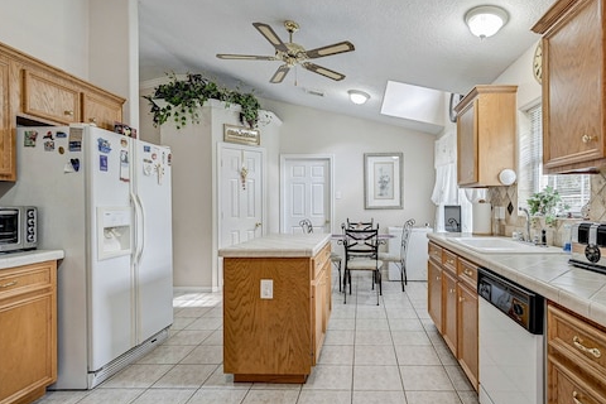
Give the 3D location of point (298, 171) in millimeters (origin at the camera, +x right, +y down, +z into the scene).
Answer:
(-46, -524, 6308)

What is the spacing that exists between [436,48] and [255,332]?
264 centimetres

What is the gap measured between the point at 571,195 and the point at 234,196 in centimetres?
403

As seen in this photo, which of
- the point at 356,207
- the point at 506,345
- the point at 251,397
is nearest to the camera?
the point at 506,345

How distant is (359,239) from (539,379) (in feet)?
10.3

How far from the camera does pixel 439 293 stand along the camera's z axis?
9.36 feet

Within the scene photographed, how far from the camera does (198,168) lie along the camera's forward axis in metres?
5.06

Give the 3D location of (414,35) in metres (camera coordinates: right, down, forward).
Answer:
(0.91, -1.32, 2.87)

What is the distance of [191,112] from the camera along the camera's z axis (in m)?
4.93

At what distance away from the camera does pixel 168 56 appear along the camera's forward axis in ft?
16.9

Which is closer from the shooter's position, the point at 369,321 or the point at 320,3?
the point at 320,3

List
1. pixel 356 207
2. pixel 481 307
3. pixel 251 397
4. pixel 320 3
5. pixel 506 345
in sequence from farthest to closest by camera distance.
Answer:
pixel 356 207 > pixel 320 3 > pixel 251 397 > pixel 481 307 > pixel 506 345

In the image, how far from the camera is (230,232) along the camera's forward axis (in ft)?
16.9

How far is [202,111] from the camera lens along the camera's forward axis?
16.5ft

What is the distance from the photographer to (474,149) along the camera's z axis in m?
3.00

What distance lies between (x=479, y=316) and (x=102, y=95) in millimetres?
3335

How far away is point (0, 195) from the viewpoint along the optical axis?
2.52 m

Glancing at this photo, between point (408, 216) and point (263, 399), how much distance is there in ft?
14.7

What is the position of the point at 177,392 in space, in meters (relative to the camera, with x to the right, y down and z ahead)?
(-0.79, 1.22, 2.36)

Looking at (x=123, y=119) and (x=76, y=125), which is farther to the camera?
(x=123, y=119)

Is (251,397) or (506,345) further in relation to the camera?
(251,397)

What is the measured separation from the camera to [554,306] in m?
1.21

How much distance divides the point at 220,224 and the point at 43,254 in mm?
2762
